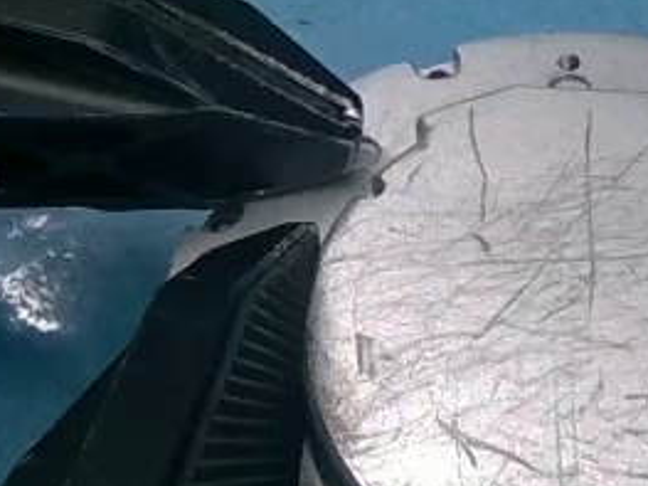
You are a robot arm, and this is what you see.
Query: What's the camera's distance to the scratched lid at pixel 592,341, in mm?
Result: About 93 mm
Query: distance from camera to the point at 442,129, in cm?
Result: About 11.3 cm
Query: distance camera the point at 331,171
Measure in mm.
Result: About 110 mm
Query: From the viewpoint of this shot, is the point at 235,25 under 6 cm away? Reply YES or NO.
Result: NO
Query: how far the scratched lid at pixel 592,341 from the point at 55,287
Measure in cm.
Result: About 9.4 cm
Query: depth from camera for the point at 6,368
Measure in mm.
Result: About 153 mm
